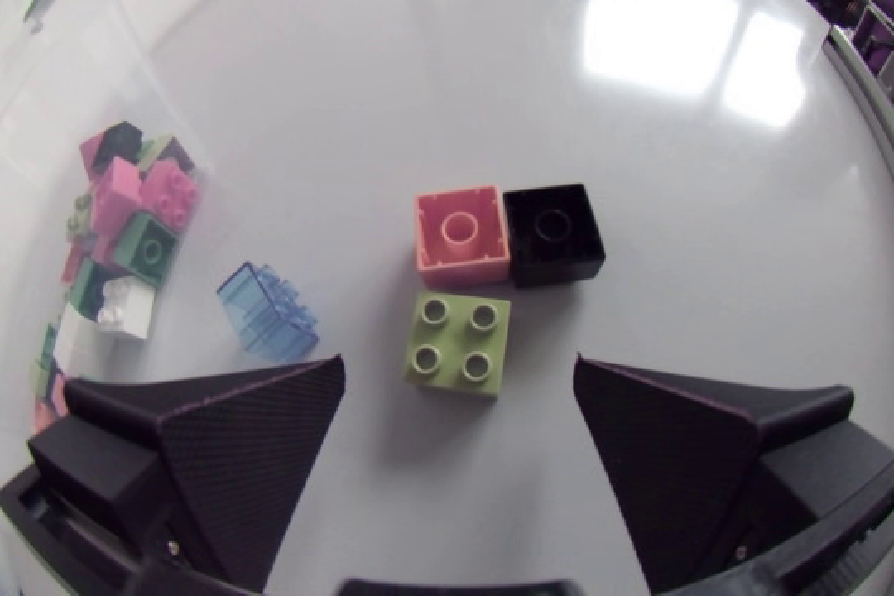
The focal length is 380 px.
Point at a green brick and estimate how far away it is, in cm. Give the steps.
Pixel: (449, 336)
Endpoints: (409, 336), (504, 349)
Apparent span = √((504 − 409)² + (349 − 336)²) = 96 px
Physical span ≈ 3.1 cm
Distance from the camera = focal length × physical span / apparent span = 380 × 3.1 / 96 = 12.3 cm
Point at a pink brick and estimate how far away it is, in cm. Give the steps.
Pixel: (461, 229)
Endpoints: (454, 190), (466, 285)
Apparent span = √((466 − 454)² + (285 − 190)²) = 96 px
Physical span ≈ 3.6 cm
Distance from the camera = focal length × physical span / apparent span = 380 × 3.6 / 96 = 14.2 cm
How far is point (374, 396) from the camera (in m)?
0.134
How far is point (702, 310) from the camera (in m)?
0.131
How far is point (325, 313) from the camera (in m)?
0.150
